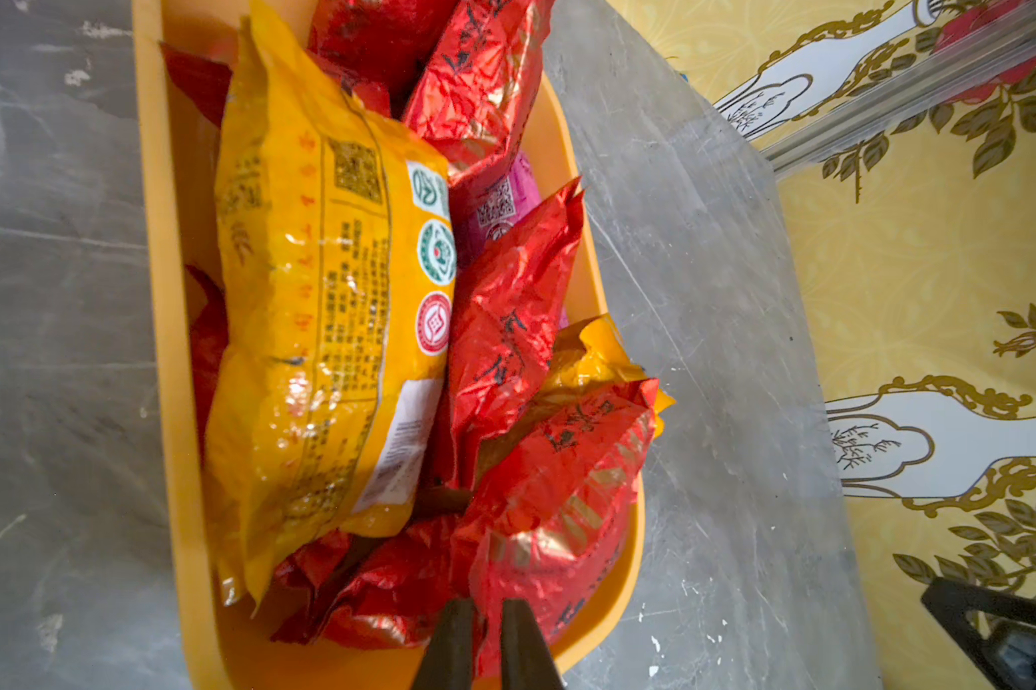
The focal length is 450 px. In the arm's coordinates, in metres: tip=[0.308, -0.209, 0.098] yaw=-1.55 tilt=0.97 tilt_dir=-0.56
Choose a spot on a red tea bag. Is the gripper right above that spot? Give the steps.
Red tea bag: at (509, 293)
Where the gripper would land: (386, 596)
Error right in the picture ≈ 0.015 m
Error up in the picture ≈ 0.079 m
Picture right, in the arm's axes = (cos(yaw), sin(yaw)) = (cos(-1.55), sin(-1.55)) = (0.021, -1.000)
Picture up, in the arm's axes = (-sin(yaw), cos(yaw)) = (1.000, 0.021)
Move = error right × picture right + error up × picture up = 0.015 × (0.021, -1.000) + 0.079 × (1.000, 0.021) = (0.079, -0.013) m
Goal = tip + move = (0.308, -0.209) + (0.079, -0.013) = (0.387, -0.222) m
Length of the move = √(0.079² + (-0.013)²) = 0.080 m
Lined up (within 0.02 m)? 0.080 ≥ 0.02, so no
